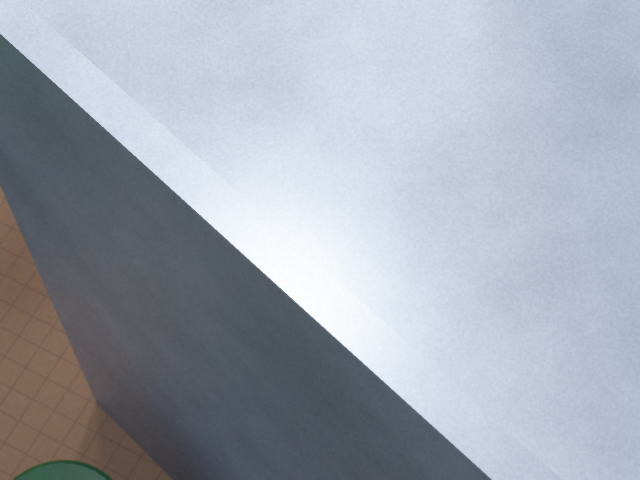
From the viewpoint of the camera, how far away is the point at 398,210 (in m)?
0.317

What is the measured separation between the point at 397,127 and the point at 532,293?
0.054 metres

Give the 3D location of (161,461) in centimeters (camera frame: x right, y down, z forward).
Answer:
(-7.7, 10.8, 64.9)

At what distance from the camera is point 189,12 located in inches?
13.52

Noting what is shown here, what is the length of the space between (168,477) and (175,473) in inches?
0.97

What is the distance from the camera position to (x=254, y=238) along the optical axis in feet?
1.028

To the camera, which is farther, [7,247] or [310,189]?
[7,247]

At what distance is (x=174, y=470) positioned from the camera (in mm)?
637

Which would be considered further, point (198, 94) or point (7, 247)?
point (7, 247)

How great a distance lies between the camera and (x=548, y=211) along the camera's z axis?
317 mm

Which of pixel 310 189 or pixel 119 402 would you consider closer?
pixel 310 189

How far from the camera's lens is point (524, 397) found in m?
0.296

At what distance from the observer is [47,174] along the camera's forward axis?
16.10 inches

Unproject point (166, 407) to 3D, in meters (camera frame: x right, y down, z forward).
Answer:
(-0.061, 0.067, 0.533)

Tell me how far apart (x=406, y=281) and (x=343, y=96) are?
0.173 feet

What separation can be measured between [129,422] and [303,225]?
1.144ft

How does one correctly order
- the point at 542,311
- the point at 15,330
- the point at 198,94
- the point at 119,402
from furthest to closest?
the point at 15,330 > the point at 119,402 > the point at 198,94 > the point at 542,311

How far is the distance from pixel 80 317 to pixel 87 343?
3.5 centimetres

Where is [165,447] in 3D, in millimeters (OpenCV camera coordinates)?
(-70, 95, 608)

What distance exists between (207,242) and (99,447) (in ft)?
1.210

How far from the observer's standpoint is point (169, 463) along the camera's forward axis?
633mm

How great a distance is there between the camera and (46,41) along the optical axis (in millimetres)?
339

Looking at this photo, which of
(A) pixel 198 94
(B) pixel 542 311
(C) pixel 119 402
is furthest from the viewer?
(C) pixel 119 402
